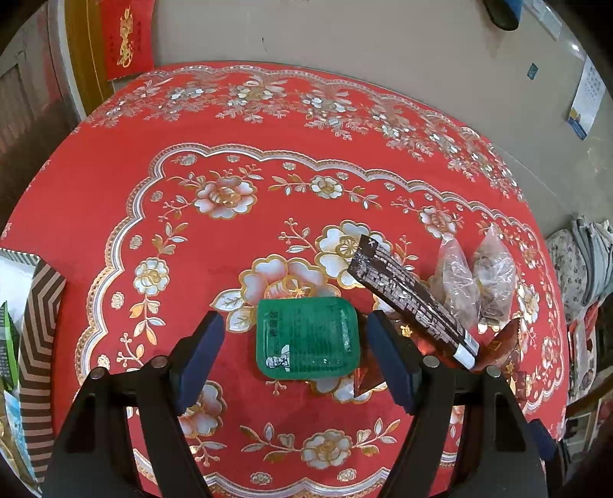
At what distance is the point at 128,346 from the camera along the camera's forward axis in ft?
0.364

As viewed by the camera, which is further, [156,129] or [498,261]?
[156,129]

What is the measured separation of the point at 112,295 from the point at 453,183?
37.1 cm

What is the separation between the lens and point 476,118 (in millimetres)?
382

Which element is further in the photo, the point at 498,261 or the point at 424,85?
the point at 424,85

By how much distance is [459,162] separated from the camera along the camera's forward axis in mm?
283

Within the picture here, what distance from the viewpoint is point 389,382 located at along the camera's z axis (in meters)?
0.079

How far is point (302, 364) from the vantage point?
10.8cm

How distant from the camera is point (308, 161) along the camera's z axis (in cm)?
21.2

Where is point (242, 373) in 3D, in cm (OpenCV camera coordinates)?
(-3.0, 6.9, 11.9)

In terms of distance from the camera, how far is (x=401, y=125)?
296 millimetres

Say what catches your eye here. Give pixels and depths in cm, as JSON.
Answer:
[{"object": "red floral tablecloth", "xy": [115, 184], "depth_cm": 16.7}]

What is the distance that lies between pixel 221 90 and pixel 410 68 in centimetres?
38.2

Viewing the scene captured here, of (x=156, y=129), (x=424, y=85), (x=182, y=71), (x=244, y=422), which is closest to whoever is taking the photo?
(x=244, y=422)

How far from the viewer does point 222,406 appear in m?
0.107

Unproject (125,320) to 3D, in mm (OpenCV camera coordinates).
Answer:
(-108, 44, 118)

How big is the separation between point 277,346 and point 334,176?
0.156 meters

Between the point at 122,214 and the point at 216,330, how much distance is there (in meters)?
0.135
